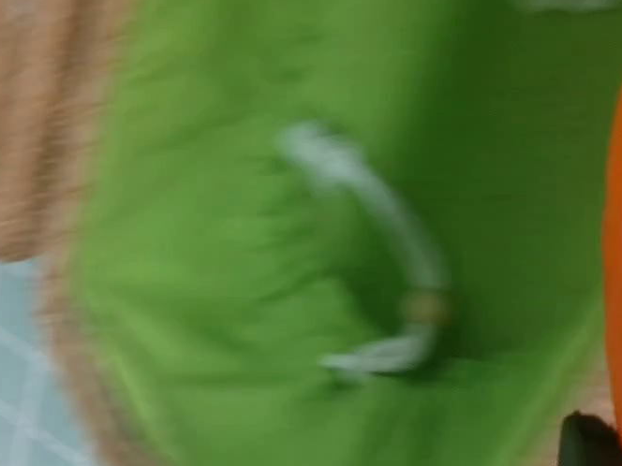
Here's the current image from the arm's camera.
Between the spot at pixel (3, 372) and the spot at pixel (195, 182), the more distant from the lens is the spot at pixel (3, 372).
The camera depth at the spot at pixel (214, 230) is 29.1 cm.
As the crow flies, the spot at pixel (141, 394) to the spot at pixel (3, 372) is 27.2 cm.
